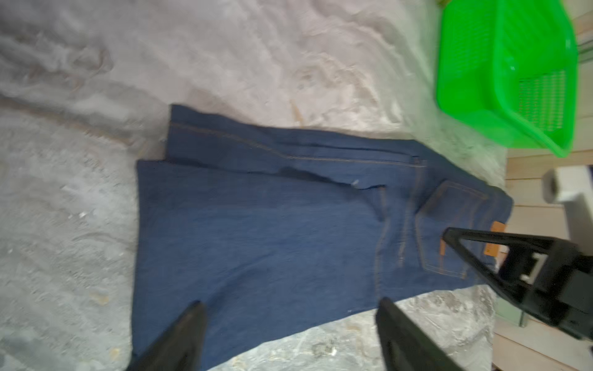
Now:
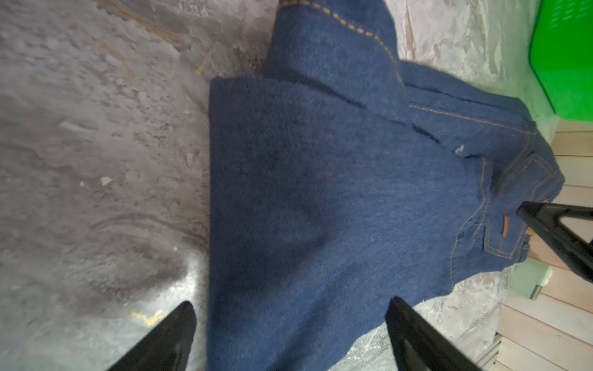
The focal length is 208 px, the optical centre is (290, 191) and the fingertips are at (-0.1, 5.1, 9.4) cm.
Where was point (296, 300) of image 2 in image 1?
[188, 286]
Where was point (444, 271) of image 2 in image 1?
[370, 285]
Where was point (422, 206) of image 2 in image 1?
[310, 226]
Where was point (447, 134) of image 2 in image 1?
[335, 172]
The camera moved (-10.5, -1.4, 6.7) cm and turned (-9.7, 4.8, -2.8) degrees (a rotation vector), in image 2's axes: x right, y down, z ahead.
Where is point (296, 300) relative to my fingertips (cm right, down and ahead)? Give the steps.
Match in image 1: (188, 286)
Lens distortion: small
Corrected for the turn = (188, 286) rotated by (9.7, -4.8, 2.8) degrees = (169, 244)
Shift in x = 169 - 296 = -127 px
Pixels from centre = 169 - 290 = -121 px
Depth = (focal length * move right - pixels from centre * move ahead) / shift = (208 * (-10.5) - (-121) * 6.7) / (-127) = (-2184 - (-810.7)) / (-127) = -1373.3 / (-127) = 10.8 cm
Right of the camera: about 0.3 cm
Down from the camera: about 5.3 cm
From the fingertips = (right, down, depth) - fingertips = (0.3, 5.3, 10.8) - (-0.1, 5.1, 9.4) = (0.4, 0.2, 1.4) cm
Between the fingers? maybe
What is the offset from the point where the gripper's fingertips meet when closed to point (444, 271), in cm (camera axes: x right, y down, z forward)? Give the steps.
Match in image 1: (370, 285)
Lens distortion: small
Corrected for the turn = (370, 285) rotated by (9.7, -4.8, 2.8) degrees = (343, 246)
Shift in x = 343 - 444 = -101 px
Pixels from centre = 343 - 290 = 53 px
Depth = (focal length * move right - pixels from centre * move ahead) / shift = (208 * (-10.5) - 53 * 6.7) / (-101) = (-2184 - 355.1) / (-101) = -2539.1 / (-101) = 25.1 cm
Right of the camera: about 18.7 cm
Down from the camera: about 9.1 cm
From the fingertips = (right, down, depth) - fingertips = (18.7, 9.1, 25.1) - (-0.1, 5.1, 9.4) = (18.8, 4.0, 15.7) cm
Between the fingers? no
